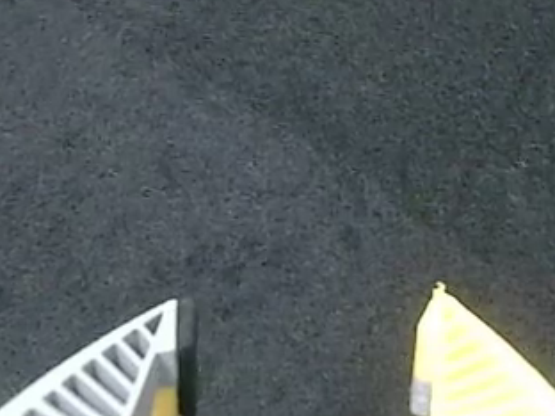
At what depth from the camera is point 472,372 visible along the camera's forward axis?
0.375 ft

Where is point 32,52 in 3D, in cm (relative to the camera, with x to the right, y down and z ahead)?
(-7.1, -4.5, 22.8)

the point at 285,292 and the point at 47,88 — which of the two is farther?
the point at 47,88

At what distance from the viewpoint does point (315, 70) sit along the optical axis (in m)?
0.240

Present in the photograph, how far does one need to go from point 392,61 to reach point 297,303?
88 millimetres

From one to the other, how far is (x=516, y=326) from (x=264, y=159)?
0.077m

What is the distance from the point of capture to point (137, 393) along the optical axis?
4.29 inches

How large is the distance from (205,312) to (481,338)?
0.288 ft

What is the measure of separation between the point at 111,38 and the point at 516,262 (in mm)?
130

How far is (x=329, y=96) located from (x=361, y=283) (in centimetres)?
6.0

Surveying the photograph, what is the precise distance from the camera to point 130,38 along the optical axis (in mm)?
237

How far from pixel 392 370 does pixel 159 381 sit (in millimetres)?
89

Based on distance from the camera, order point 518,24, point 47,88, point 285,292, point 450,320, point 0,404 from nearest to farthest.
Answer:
1. point 450,320
2. point 0,404
3. point 285,292
4. point 47,88
5. point 518,24

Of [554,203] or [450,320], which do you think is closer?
[450,320]

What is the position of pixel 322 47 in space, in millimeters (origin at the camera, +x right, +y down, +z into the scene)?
(14, -49, 246)

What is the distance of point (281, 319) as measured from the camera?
197 millimetres

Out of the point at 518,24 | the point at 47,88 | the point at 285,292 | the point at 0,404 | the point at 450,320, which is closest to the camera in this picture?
the point at 450,320

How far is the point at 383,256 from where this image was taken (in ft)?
0.690

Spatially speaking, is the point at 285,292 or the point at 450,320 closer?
the point at 450,320

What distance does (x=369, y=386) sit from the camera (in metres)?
0.192

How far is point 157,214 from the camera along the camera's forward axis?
0.681 ft

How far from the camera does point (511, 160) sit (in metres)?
0.233

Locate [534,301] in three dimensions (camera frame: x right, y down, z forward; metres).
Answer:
(0.064, 0.023, 0.210)
